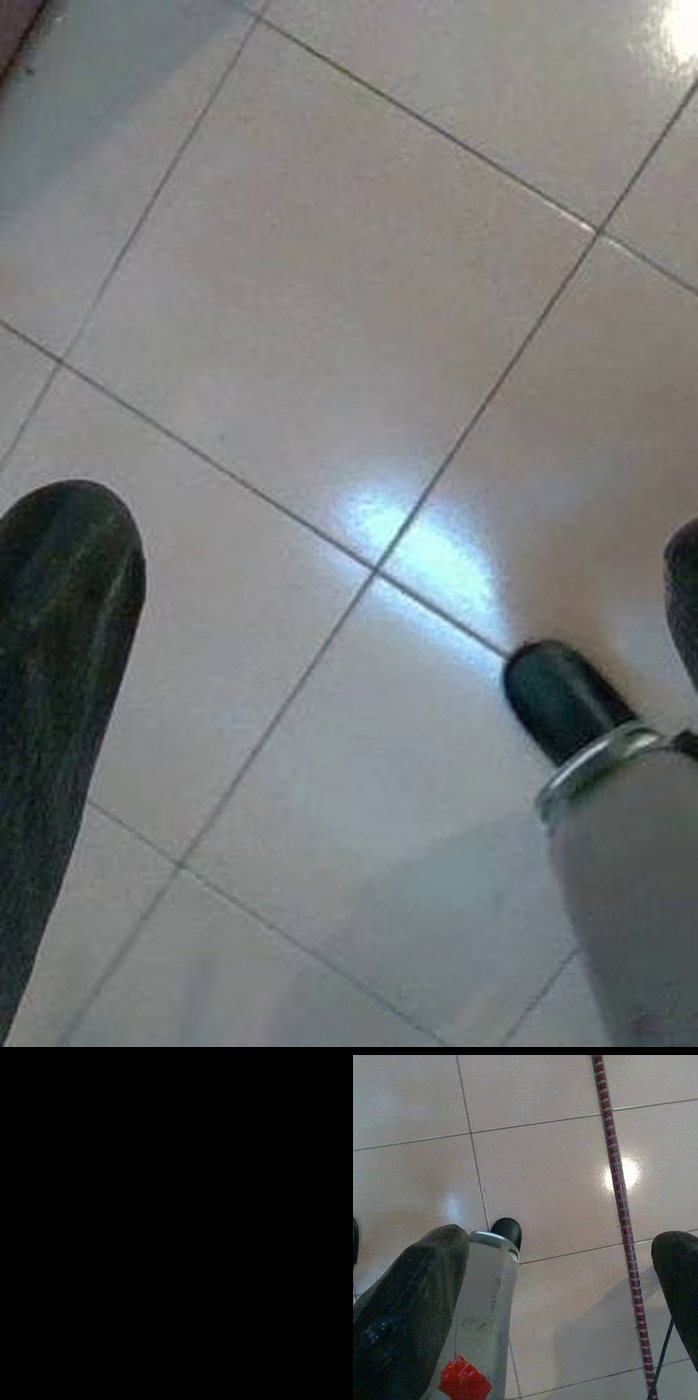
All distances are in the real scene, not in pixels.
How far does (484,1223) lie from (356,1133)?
31.6 centimetres

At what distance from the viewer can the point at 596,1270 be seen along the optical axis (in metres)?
0.649

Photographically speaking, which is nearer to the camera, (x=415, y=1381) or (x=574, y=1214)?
(x=415, y=1381)

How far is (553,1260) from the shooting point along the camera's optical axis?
641 millimetres

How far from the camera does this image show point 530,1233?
0.633 m

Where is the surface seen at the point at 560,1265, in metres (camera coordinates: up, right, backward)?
(-0.086, 0.077, -0.643)

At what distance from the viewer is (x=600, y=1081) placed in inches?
23.93

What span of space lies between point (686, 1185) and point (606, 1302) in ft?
1.075

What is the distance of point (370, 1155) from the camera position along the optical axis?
0.586 metres

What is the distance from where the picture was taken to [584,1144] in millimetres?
622

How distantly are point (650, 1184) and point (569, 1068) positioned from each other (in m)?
0.311

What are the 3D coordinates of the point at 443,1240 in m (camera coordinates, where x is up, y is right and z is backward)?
(-0.004, -0.024, -0.084)

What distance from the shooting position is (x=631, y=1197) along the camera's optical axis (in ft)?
2.110

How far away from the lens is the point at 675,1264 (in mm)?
86

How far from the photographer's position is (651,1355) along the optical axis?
661 mm

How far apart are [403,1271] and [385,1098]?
24.97 inches

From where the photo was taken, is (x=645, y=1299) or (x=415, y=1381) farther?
(x=645, y=1299)

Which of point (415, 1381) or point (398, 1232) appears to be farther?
point (398, 1232)

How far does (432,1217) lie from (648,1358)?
0.585 m

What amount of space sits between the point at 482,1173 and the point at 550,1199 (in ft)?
0.511

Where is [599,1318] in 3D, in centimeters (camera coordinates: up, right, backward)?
(-20.7, 16.9, -65.3)
